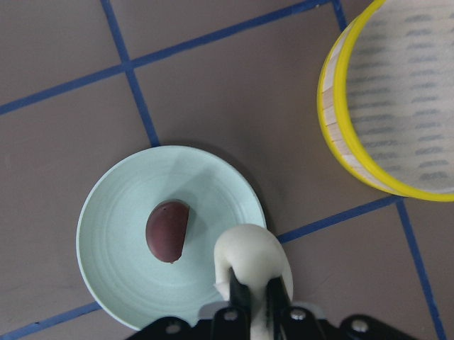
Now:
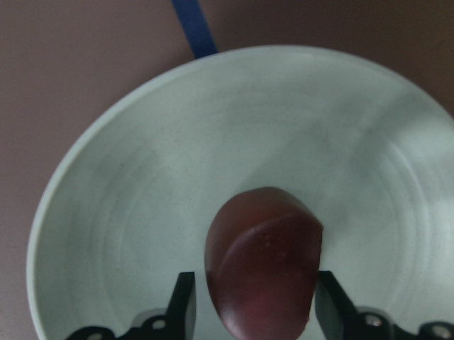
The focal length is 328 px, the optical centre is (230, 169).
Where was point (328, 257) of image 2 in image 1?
[205, 235]
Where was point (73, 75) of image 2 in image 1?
[107, 152]
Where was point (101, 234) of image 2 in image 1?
[108, 214]
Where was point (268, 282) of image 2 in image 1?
[165, 228]
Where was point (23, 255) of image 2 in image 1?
[74, 224]
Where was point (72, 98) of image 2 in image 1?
[105, 160]
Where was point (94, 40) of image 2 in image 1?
[116, 141]
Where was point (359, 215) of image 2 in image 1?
[219, 216]
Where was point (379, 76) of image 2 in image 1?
[211, 157]
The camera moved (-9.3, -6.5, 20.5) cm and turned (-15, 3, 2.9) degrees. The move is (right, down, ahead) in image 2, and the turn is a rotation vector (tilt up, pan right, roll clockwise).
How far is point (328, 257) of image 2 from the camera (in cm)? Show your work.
In image 1: (205, 235)
Lens distortion: small
With the camera's turn undone = (205, 235) rotated by (15, -3, -2.9) degrees = (189, 150)
Parallax in x = 189 − 328 = -139 px
Pixels from centre = 189 − 230 = -41 px
Depth = (focal length × move right − pixels from centre × move ahead) ÷ parallax = (328 × (-9.3) − (-41) × 20.5) ÷ (-139) = (-3050.4 − (-840.5)) ÷ (-139) = -2209.9 ÷ (-139) = 15.9 cm
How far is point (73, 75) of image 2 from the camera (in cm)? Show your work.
In image 1: (107, 152)
Lens distortion: small
With the camera's turn undone = (107, 152) rotated by (15, -3, -2.9) degrees = (77, 69)
Parallax in y = 69 − 75 = -6 px, too small to triangulate
Depth by eye ≈ 13.2 cm
